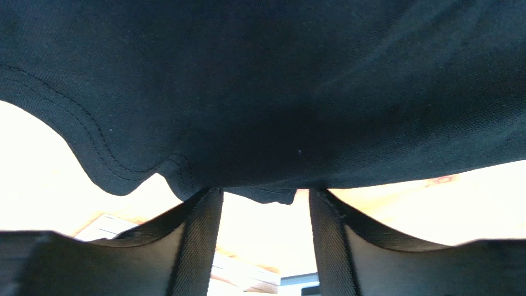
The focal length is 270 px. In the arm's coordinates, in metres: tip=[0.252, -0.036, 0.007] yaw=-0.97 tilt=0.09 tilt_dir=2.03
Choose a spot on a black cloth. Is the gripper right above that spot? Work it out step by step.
Black cloth: pixel (267, 97)
Going straight down, the gripper lands at: (265, 184)
Gap right in the image ≈ 0.001 m
Gap up in the image ≈ 0.061 m
Image right, in the arm's axes = (cos(yaw), sin(yaw)) = (cos(-0.97), sin(-0.97)) = (0.565, -0.825)
Image up, in the arm's axes = (-sin(yaw), cos(yaw)) = (0.825, 0.565)
Move = gap right * image right + gap up * image up = 0.001 * (0.565, -0.825) + 0.061 * (0.825, 0.565) = (0.051, 0.034) m
Goal = tip + move = (0.252, -0.036) + (0.051, 0.034) = (0.303, -0.002) m
Length of the move = sqrt(0.051^2 + 0.034^2) = 0.061 m
Lined up (within 0.02 m)? 0.061 >= 0.02, so no
